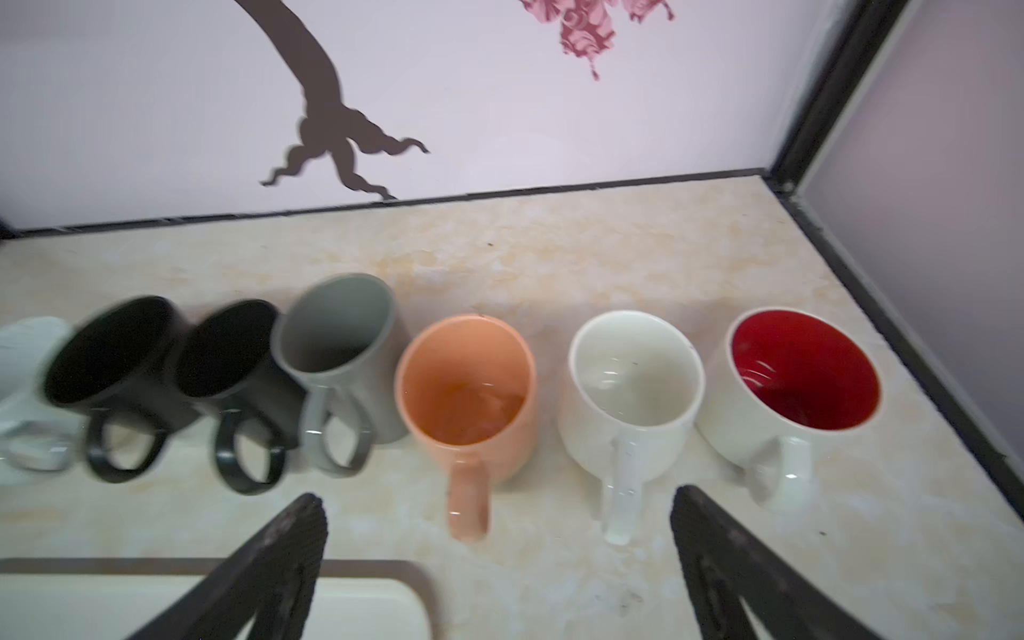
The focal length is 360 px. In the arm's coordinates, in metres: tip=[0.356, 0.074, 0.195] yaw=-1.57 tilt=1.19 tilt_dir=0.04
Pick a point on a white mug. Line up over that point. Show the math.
White mug: pixel (794, 388)
Where the gripper would land: (522, 587)
Offset right in the image ≈ 0.217 m
Offset up in the image ≈ 0.109 m
Image right, in the arm's axes = (cos(yaw), sin(yaw)) = (cos(-1.57), sin(-1.57)) = (0.001, -1.000)
Image up, in the arm's axes = (-sin(yaw), cos(yaw)) = (1.000, 0.001)
Move = offset right × image right + offset up × image up = 0.217 × (0.001, -1.000) + 0.109 × (1.000, 0.001) = (0.109, -0.217) m
Target = tip + move = (0.356, 0.074) + (0.109, -0.217) = (0.465, -0.143) m
Distance to move = √(0.109² + (-0.217)²) = 0.243 m
Lined up already (within 0.02 m)? 0.243 ≥ 0.02, so no
